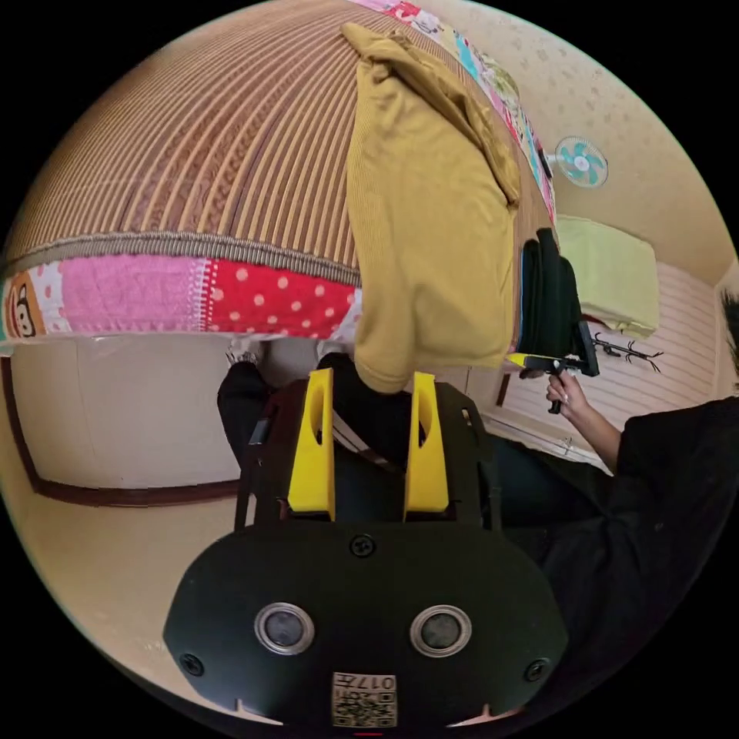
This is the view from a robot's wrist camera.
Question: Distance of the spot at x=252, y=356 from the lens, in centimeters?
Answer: I'd say 73.1 cm.

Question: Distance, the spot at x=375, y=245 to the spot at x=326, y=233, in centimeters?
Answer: About 5.4 cm, straight-line.

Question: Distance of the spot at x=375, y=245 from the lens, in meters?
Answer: It's 0.204 m away.

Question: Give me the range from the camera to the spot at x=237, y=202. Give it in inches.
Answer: The camera is 4.7 in from the spot at x=237, y=202.

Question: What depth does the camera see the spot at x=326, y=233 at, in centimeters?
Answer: About 17.6 cm.

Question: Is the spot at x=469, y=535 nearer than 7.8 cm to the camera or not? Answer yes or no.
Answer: Yes

